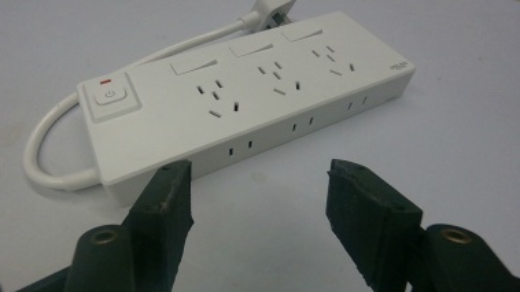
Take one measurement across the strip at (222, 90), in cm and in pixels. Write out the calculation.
Real size: about 25.1 cm
Edges: (25, 170), (369, 32)
Size in pixels = sqrt((369 - 25)^2 + (170 - 32)^2) = 371 px
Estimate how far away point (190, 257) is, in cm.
15.0
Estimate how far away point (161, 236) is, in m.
0.072
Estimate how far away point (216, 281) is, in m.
0.143
